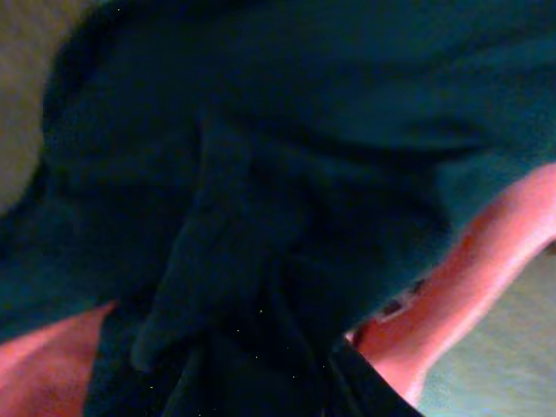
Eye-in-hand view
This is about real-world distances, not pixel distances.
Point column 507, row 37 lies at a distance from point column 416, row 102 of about 3.7 centimetres.
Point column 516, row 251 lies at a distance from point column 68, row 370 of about 15.2 centimetres.
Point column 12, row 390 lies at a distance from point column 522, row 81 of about 19.4 centimetres.
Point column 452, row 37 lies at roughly 12.6 centimetres from the camera.
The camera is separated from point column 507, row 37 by 12.5 centimetres.
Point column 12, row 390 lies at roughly 11.7 centimetres from the camera.
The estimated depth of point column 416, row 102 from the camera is 12.5 centimetres.
